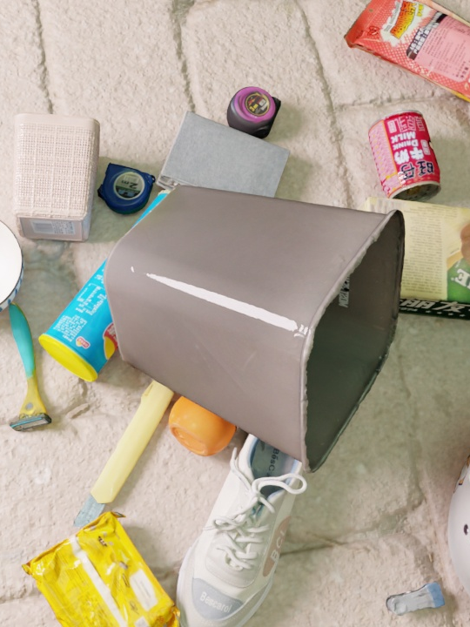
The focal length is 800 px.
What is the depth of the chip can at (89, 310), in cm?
83.8
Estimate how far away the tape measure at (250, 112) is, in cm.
93.3
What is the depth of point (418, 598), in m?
0.787
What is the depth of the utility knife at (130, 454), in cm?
81.2
